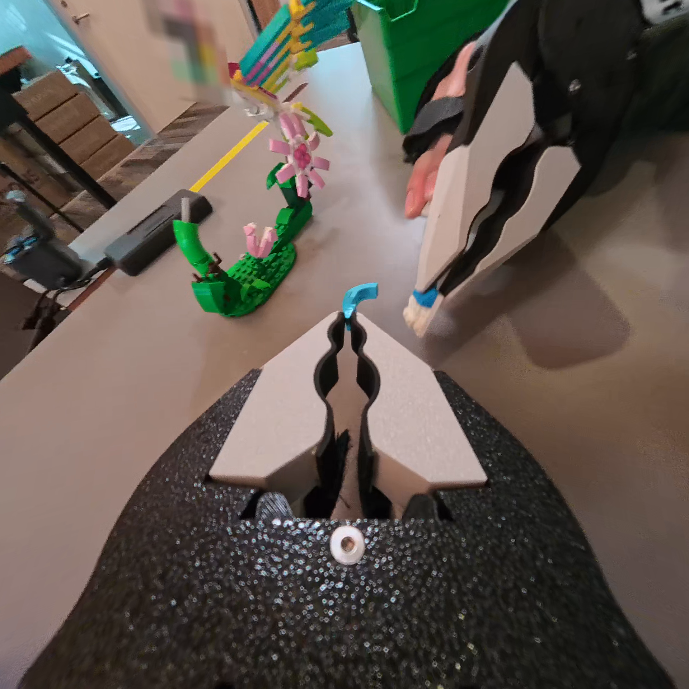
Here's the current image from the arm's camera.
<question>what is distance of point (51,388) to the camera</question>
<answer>270 millimeters.</answer>
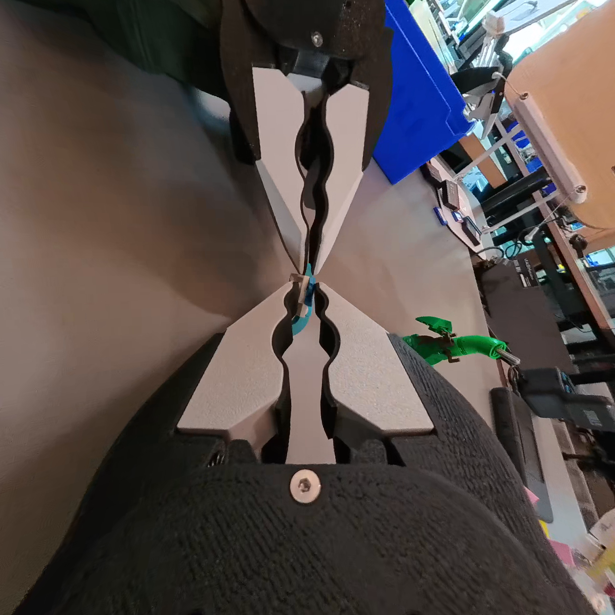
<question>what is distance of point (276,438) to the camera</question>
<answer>147 millimeters.</answer>
